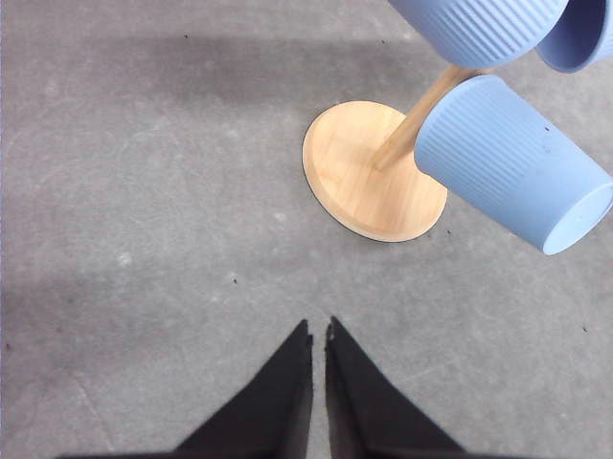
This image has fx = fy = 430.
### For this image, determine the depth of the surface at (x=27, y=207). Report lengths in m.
The surface at (x=27, y=207) has a depth from the camera of 0.307 metres.

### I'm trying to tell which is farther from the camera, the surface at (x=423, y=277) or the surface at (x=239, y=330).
Looking at the surface at (x=423, y=277) and the surface at (x=239, y=330), the one further back is the surface at (x=423, y=277).

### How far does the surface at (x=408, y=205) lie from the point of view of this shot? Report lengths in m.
The z-distance from the camera to the surface at (x=408, y=205) is 0.413 metres.

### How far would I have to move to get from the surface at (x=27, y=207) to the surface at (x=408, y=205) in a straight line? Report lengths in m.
The real-world distance between the surface at (x=27, y=207) and the surface at (x=408, y=205) is approximately 0.308 metres.

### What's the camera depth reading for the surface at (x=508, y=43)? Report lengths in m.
From the lens, the surface at (x=508, y=43) is about 0.226 metres away.

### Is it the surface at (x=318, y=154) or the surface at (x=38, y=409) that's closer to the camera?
Of the surface at (x=318, y=154) and the surface at (x=38, y=409), the one in front from the camera's view is the surface at (x=38, y=409).

